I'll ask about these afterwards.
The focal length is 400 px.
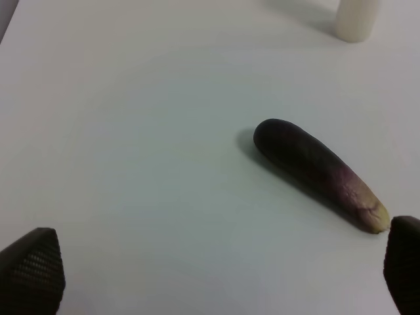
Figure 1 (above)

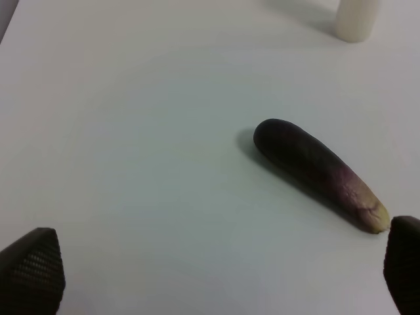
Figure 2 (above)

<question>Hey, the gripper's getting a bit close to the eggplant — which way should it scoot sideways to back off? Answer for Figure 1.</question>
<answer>left</answer>
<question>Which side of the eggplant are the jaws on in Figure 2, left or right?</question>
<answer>left</answer>
